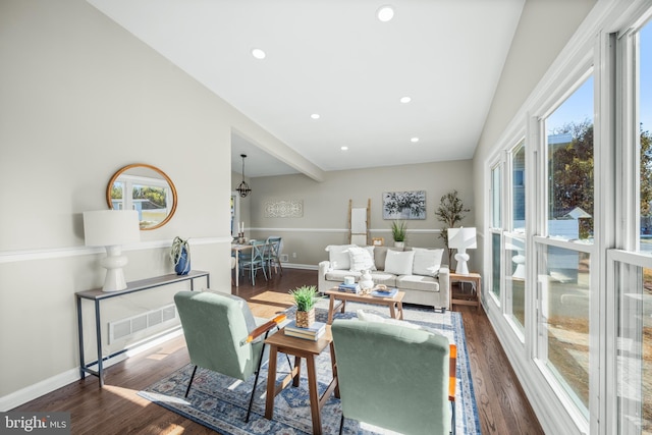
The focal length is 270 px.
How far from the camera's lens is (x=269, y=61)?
9.20 feet

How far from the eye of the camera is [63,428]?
1.65 meters

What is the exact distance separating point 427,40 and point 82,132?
10.1 feet

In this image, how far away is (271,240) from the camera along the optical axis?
6.36 metres

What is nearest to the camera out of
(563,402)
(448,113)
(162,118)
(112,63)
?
(563,402)

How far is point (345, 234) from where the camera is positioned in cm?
693

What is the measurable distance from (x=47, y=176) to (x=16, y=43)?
36.5 inches

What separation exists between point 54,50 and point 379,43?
2.64 metres

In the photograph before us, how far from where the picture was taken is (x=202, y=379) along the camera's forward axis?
2139 millimetres

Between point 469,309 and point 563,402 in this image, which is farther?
point 469,309

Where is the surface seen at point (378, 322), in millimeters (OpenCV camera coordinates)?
(257, 515, 1311)

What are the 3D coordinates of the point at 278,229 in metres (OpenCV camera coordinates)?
(-1.36, 0.35, 7.66)

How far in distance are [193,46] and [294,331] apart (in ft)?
9.35

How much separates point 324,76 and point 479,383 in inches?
130

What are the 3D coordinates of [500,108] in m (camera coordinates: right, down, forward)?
(1.88, -1.17, 2.87)

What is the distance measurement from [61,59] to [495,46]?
12.0 ft

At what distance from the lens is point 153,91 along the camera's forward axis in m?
2.75

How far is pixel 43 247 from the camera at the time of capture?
198cm

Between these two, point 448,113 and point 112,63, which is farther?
point 448,113

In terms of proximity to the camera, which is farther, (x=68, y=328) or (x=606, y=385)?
(x=68, y=328)

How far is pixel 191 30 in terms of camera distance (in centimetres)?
246

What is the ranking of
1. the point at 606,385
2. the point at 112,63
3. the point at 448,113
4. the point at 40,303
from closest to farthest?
the point at 606,385 < the point at 40,303 < the point at 112,63 < the point at 448,113

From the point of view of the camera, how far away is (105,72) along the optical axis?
237 cm
